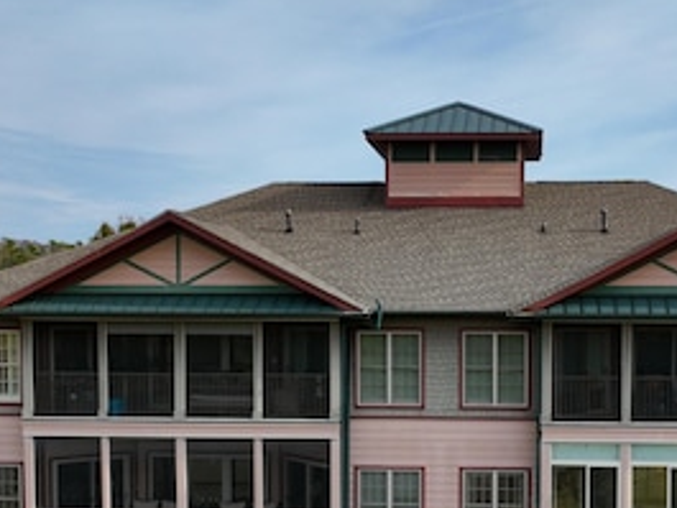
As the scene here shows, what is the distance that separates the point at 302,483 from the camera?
23.2 m

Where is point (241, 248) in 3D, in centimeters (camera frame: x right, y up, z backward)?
(-202, 7, -2187)

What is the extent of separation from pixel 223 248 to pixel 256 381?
9.68 feet

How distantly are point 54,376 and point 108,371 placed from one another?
3.78 ft

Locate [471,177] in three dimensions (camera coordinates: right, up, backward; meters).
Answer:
(3.73, 2.10, -28.26)

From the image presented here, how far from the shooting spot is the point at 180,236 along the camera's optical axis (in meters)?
22.6

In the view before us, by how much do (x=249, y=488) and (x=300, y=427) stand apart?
3217 millimetres

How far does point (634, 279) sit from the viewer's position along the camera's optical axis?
20973mm

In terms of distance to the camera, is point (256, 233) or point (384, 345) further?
point (256, 233)

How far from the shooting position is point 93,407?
2285 centimetres

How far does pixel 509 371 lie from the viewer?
2198 centimetres

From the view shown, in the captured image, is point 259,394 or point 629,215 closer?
point 259,394

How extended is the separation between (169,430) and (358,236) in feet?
23.8

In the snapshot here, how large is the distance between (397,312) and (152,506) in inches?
301

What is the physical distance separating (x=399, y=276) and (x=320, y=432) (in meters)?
4.18

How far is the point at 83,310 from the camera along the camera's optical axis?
72.9ft

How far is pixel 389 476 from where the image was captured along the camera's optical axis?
22266mm

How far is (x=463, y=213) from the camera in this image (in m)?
27.7

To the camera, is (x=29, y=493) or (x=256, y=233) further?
(x=256, y=233)

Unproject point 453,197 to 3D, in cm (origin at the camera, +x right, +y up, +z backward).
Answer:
(324, 154, -2830)

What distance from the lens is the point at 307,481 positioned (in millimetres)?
23090
